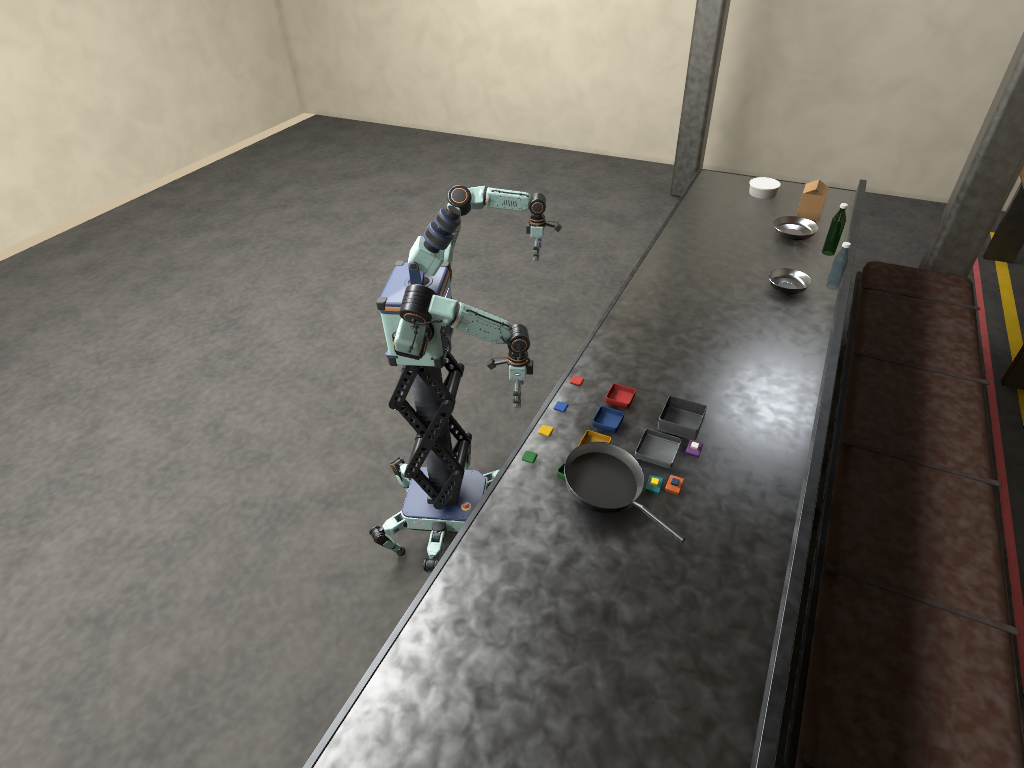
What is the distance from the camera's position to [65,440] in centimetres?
376.1

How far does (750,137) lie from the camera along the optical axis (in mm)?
6168

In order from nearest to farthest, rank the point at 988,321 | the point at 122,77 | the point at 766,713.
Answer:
the point at 766,713, the point at 988,321, the point at 122,77

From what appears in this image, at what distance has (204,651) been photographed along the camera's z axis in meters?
2.72

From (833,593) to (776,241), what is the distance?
2.04 metres

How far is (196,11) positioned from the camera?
6.75 metres

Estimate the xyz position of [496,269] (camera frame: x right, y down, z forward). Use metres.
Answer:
(-0.128, -0.945, 5.125)

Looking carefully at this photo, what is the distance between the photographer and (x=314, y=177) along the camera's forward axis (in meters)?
6.75

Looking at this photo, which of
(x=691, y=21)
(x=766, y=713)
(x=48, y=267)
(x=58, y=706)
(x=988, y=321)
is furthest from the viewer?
(x=691, y=21)

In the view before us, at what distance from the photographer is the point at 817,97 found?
5.71m

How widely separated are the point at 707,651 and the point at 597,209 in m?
4.83

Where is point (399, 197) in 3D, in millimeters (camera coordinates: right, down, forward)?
(-1137, -1885, 6273)

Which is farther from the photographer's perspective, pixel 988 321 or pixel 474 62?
pixel 474 62

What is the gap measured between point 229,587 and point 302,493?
1.971 ft

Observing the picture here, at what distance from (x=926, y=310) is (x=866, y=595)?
2.04 meters

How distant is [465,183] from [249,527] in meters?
4.41

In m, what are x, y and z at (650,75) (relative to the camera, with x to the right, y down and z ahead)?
(1.392, -3.100, 6.236)

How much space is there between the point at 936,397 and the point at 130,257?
608.9cm

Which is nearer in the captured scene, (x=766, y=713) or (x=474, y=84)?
(x=766, y=713)

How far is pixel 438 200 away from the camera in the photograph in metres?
6.19

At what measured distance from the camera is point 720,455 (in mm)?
2286

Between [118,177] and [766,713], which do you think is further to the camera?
[118,177]

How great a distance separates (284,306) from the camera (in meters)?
4.81
